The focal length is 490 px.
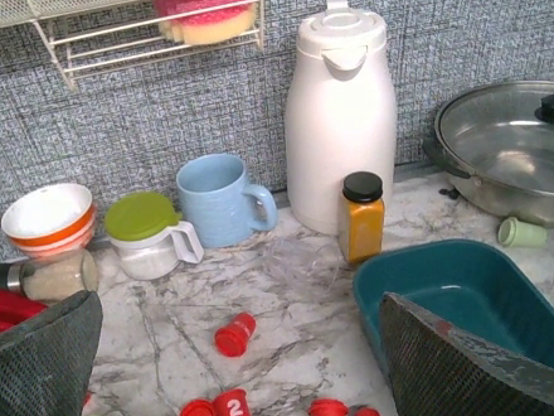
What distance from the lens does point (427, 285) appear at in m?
0.555

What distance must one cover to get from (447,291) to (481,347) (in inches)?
18.91

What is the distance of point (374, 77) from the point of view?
0.532 m

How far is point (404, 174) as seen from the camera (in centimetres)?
73.8

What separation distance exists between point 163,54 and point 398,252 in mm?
364

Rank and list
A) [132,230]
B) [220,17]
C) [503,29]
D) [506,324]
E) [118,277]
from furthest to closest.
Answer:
[503,29]
[118,277]
[132,230]
[506,324]
[220,17]

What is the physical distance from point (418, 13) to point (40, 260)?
570 mm

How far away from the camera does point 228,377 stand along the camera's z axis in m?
0.491

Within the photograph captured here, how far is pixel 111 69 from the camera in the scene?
23.51 inches

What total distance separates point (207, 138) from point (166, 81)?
98mm

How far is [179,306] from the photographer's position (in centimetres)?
56.9

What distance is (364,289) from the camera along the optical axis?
1.693ft

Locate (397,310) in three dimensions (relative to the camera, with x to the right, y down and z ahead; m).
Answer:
(0.033, 0.028, 0.135)

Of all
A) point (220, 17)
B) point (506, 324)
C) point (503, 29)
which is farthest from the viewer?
point (503, 29)

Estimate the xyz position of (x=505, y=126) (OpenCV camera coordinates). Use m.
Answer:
(0.330, -0.116, 0.744)

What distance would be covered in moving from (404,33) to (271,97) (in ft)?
0.631

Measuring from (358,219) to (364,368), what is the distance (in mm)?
162

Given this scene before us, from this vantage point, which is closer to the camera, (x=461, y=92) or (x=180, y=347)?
(x=180, y=347)

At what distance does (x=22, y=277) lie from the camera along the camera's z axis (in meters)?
0.555

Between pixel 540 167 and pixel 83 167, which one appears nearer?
pixel 83 167

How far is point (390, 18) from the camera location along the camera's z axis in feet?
2.149

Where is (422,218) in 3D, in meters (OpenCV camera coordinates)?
(0.189, 0.015, 0.658)
